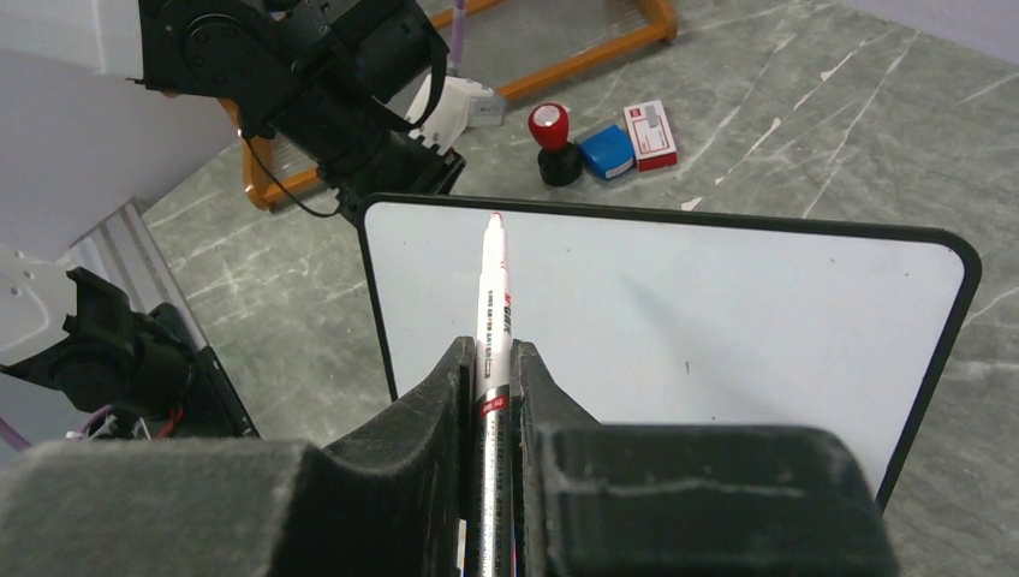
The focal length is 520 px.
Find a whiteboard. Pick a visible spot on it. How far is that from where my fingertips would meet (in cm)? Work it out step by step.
Where the fingertips would meet: pixel (498, 351), depth ≈ 14.9 cm
Whiteboard: pixel (705, 319), depth ≈ 25.8 cm
Ahead = object depth - fingertip depth = 25.8 - 14.9 = 10.9 cm
Right of the fingertips ≈ 9.8 cm
Down from the fingertips ≈ -0.2 cm
Distance = √(ahead² + right² + down²) = √(10.9² + 9.8² + (-0.2)²) = 14.7 cm
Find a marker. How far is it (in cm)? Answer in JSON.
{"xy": [489, 528], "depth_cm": 10.6}
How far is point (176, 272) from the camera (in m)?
0.584
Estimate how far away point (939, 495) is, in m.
0.327
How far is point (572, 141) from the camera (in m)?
0.528
